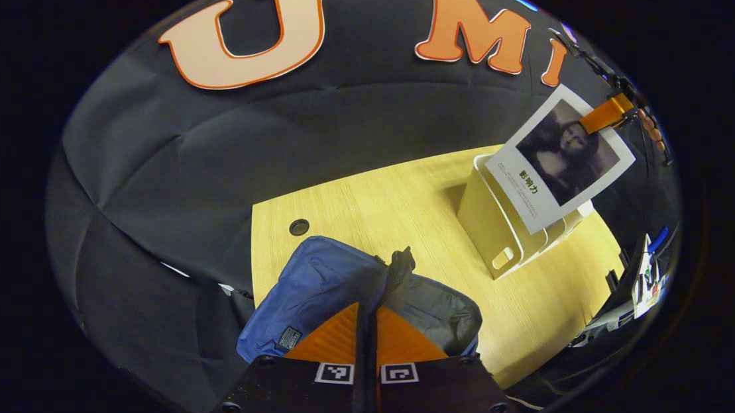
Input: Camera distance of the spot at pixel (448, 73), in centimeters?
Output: about 38.1 cm
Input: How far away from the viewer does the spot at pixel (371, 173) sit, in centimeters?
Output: about 66.2 cm
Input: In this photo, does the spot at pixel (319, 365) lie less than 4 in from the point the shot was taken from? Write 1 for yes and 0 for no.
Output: 1
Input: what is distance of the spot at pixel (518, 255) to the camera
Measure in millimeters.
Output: about 315 mm
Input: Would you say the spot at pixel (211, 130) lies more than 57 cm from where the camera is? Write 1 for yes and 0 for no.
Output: 0
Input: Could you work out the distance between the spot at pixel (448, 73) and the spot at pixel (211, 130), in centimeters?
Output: about 55.4 cm
